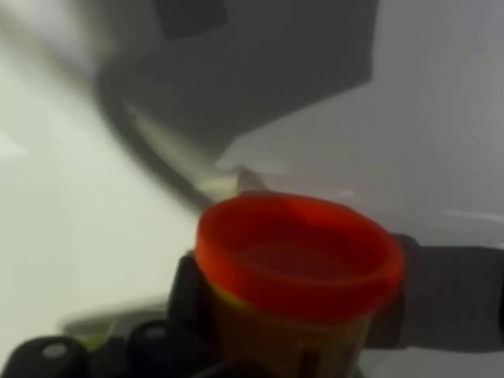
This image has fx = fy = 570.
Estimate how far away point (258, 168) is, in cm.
16.6
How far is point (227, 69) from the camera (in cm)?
16.1
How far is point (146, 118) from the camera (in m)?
0.168
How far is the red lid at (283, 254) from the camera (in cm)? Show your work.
Real size: about 5.0 cm
Edges: (196, 235), (399, 279)
Size in the image = sqrt((399 - 196)^2 + (279 - 235)^2) = 208 px
Distance from the camera = focal length * real size / size in the image = 570 * 5.0 / 208 = 13.7 cm
